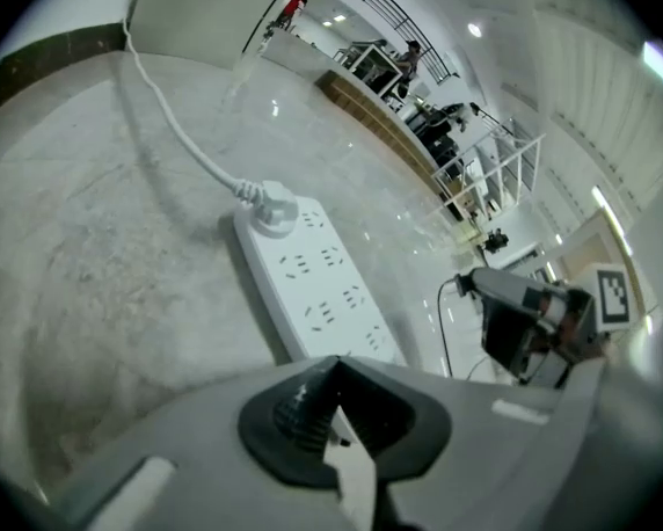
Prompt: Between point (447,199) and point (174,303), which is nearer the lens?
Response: point (174,303)

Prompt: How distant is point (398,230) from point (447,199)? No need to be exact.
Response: roughly 2643 mm

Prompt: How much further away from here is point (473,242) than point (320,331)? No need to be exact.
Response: roughly 2919 mm

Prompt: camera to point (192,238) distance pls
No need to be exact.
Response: roughly 114 mm

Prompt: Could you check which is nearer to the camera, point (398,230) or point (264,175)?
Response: point (264,175)

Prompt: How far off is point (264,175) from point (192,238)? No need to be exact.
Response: roughly 125 mm

